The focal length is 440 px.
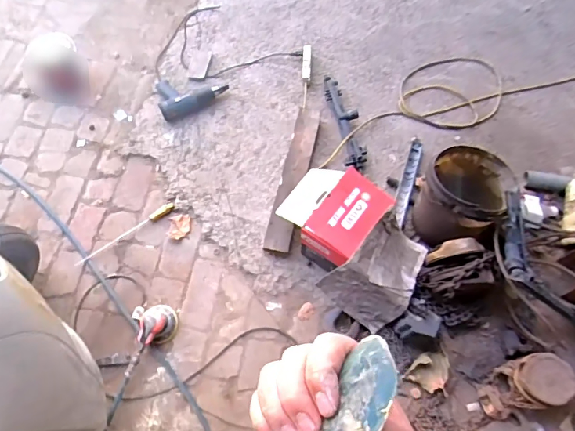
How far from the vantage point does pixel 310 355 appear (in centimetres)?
26.8

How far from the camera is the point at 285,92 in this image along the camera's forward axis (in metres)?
1.737

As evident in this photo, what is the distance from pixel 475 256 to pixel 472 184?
10.74 inches

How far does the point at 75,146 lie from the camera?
64.29 inches

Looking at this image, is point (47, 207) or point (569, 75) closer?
point (47, 207)

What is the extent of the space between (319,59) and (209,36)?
46.6cm

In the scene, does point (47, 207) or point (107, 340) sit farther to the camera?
point (47, 207)

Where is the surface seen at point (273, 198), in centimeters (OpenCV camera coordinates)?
(-4.7, -5.8, 151.9)

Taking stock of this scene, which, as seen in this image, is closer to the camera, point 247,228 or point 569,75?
point 247,228

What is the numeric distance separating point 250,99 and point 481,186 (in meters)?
0.897

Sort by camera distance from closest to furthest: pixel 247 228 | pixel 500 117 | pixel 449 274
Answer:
pixel 449 274 < pixel 247 228 < pixel 500 117

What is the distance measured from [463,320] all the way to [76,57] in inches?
68.90

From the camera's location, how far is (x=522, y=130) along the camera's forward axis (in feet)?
5.347

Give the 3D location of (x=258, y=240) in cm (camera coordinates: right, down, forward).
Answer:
(-9.6, 8.6, 147.4)

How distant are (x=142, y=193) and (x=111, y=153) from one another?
8.25 inches

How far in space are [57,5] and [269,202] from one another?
1.345m

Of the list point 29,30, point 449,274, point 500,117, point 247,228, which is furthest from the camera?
point 29,30

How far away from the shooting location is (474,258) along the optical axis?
50.37 inches

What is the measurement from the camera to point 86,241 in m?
1.489

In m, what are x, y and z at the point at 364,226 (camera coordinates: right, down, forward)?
(0.224, 0.031, 1.274)

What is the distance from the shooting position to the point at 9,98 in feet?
5.611

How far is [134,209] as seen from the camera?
1537 mm

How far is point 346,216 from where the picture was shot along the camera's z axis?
1.289 m
